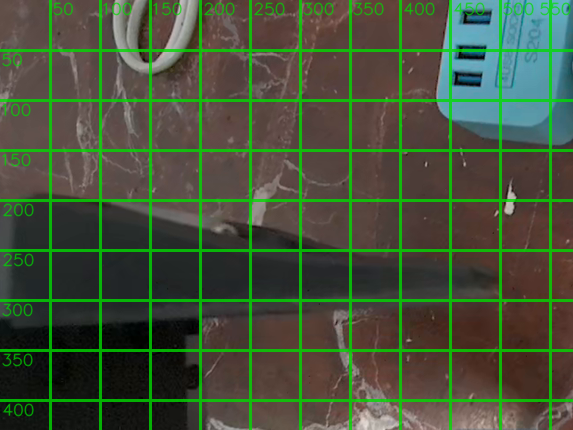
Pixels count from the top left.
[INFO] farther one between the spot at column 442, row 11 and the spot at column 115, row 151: The spot at column 115, row 151
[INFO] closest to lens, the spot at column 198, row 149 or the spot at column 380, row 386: The spot at column 380, row 386
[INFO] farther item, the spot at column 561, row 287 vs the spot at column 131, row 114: The spot at column 131, row 114
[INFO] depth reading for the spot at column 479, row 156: 24.3 cm
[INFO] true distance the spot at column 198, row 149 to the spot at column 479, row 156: 17.4 cm
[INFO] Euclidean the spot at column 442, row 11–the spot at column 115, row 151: 23.2 cm
